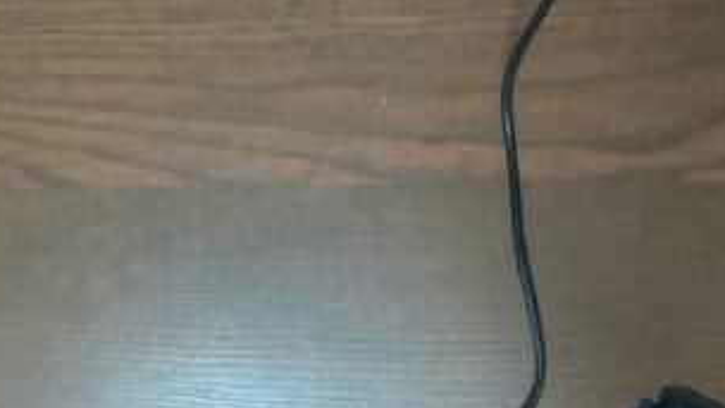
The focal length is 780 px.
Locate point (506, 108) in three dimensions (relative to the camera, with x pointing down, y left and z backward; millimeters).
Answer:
(-49, -71, -412)

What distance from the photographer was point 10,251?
0.424 metres

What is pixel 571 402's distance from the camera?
1.356 feet

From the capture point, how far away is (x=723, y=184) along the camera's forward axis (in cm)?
41.0

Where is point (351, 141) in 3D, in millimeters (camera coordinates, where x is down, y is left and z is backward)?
(-33, 7, -416)

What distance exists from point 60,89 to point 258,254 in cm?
14.8

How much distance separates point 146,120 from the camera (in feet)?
1.378

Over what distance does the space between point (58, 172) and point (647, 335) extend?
1.058 feet

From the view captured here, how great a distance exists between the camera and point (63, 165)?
0.422 meters

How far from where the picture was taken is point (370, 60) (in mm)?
415

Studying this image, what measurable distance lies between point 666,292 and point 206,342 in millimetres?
235

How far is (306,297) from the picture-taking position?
41.8cm

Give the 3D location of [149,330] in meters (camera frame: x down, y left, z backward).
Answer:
(0.071, 0.120, -0.421)

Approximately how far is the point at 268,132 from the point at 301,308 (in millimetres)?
97

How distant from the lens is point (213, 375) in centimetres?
42.0

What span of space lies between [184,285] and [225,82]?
114 mm

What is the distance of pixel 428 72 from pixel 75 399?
26.7 cm

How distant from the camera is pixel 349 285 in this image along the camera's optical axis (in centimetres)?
41.7
